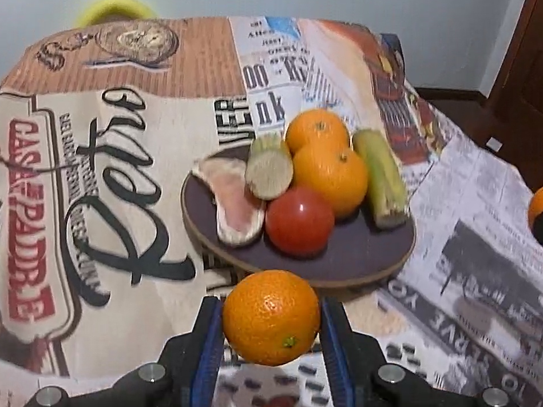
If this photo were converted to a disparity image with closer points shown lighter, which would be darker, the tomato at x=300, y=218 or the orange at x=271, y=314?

The tomato

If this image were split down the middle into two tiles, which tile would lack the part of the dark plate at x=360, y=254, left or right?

Left

